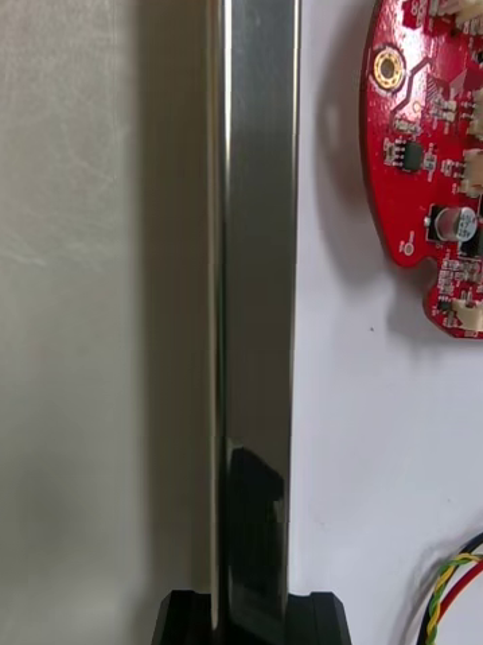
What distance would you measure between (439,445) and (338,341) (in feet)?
0.137

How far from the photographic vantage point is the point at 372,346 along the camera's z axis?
0.122m

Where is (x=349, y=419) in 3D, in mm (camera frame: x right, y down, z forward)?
(25, 23, 122)

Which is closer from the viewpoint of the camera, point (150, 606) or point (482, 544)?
point (150, 606)

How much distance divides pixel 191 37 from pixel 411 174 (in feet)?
0.161

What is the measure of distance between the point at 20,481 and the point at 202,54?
0.273ft

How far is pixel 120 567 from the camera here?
0.103 meters

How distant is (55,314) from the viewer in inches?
3.67

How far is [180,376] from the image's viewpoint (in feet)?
0.338

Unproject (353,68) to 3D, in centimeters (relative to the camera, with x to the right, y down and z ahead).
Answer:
(2.3, -5.3, 11.2)

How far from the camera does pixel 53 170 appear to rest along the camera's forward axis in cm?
9.1

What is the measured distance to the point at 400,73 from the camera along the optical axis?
0.107 meters

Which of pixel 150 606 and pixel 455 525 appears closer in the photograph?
pixel 150 606

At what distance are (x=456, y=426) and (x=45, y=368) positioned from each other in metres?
0.100

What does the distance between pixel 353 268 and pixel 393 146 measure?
26mm

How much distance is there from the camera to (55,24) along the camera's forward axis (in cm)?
8.8

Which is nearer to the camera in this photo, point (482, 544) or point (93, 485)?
point (93, 485)

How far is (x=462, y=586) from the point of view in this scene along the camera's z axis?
135 millimetres

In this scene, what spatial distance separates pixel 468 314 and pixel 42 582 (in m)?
0.103

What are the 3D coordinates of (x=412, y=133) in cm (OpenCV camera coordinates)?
(3.4, -3.8, 10.7)

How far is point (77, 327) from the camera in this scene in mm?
95
